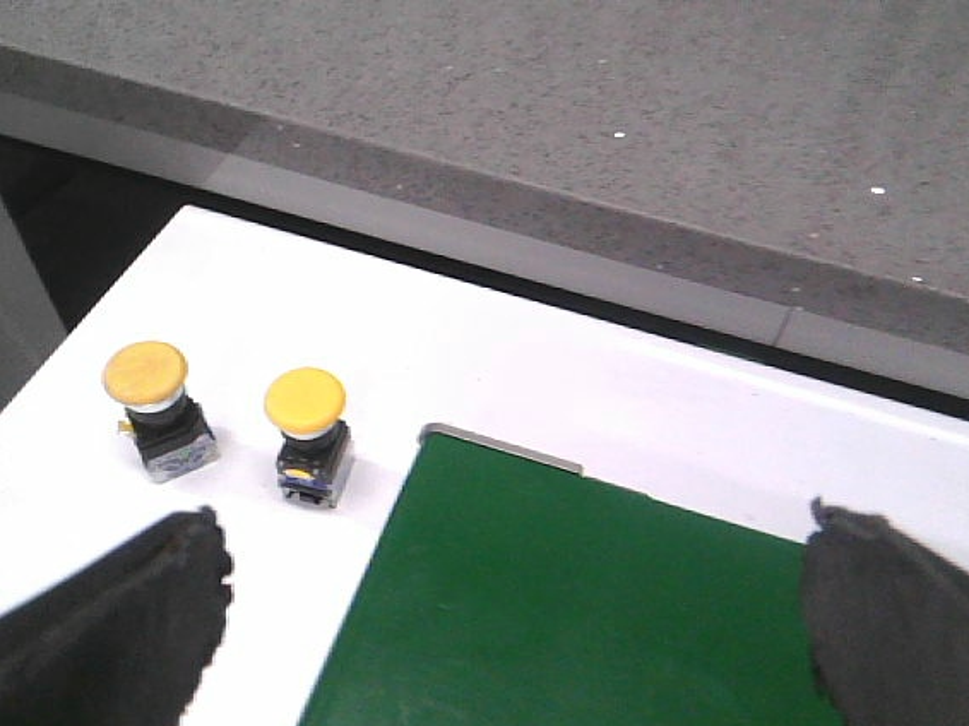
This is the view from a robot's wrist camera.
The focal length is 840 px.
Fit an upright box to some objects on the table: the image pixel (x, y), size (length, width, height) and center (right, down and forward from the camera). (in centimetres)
small bottle: [307, 404], [3.5, 3.4, 7.5], [-8.6, 4.2, 42.8] cm
small bottle: [172, 435], [3.5, 3.3, 7.4], [-16.2, 2.8, 43.4] cm

